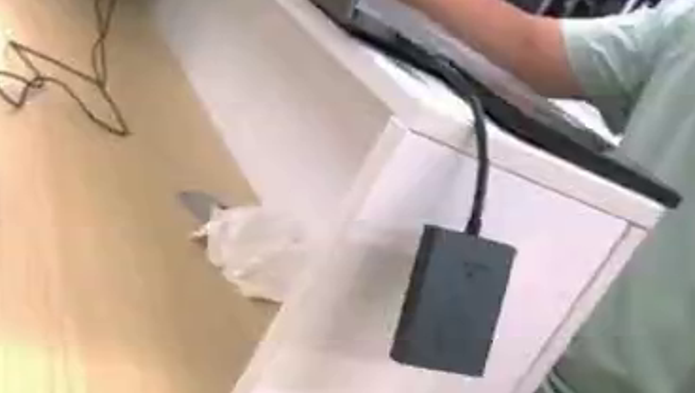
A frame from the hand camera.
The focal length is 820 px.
What distance separates the small black box at x=450, y=301 from the camera?
1) 15.5 inches
2) 8.1 inches
1) 15.5 inches
Quick sanity check: the spot at x=437, y=133 more than 25 inches out from the camera?
1) No
2) Yes
1) No
How far off is the spot at x=276, y=376 from whoever took this picture?
1) 17.6 inches
2) 67.7 inches
3) 133.0 inches
4) 34.5 inches
1) 17.6 inches
How far is the spot at x=690, y=346 from me, looking through this camera?
1) 12.9 inches
2) 123.1 inches
3) 27.4 inches
4) 58.0 inches
3) 27.4 inches
Depth of the spot at x=563, y=273 from the viewer?
1) 30.5 inches
2) 19.2 inches
2) 19.2 inches
Report the depth value at the spot at x=55, y=127.
1) 47.1 inches
2) 29.9 inches
2) 29.9 inches
